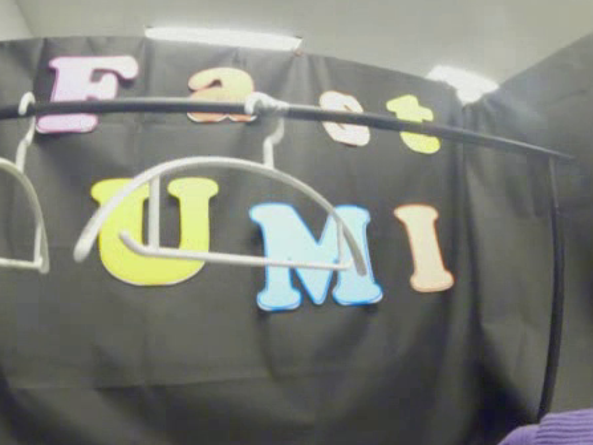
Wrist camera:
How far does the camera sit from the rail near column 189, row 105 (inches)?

17.0 inches

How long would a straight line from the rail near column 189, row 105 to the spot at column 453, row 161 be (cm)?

99.7 centimetres

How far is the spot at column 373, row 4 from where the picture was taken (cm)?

225.9 centimetres

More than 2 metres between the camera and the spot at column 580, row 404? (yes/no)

No

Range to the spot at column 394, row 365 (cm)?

106.6 centimetres

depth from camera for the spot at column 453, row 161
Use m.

1.231 metres

